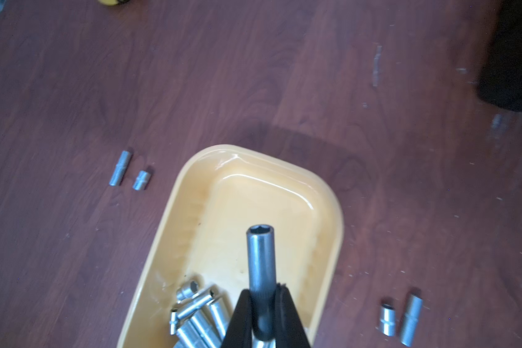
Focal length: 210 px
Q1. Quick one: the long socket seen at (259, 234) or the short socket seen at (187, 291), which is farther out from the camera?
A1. The short socket.

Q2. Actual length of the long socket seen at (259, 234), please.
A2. 4.6 centimetres.

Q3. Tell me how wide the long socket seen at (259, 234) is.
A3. 1.1 centimetres.

